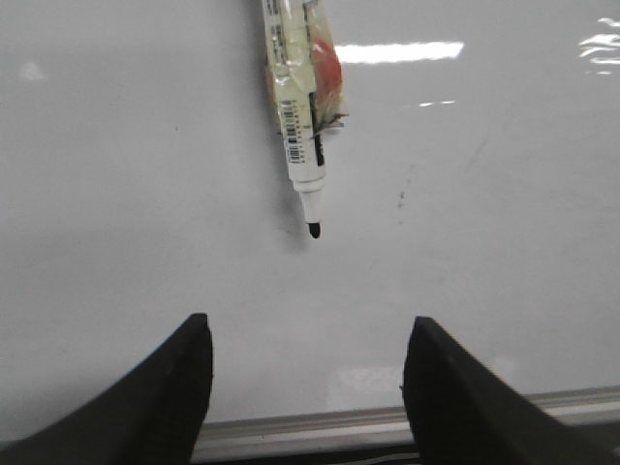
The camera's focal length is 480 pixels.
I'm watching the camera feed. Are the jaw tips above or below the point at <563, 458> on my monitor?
above
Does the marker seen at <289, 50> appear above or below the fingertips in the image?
above
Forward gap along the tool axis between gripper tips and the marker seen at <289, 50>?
~8.2 centimetres
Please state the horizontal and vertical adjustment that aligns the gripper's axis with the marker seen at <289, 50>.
left: 0.6 centimetres; up: 6.6 centimetres
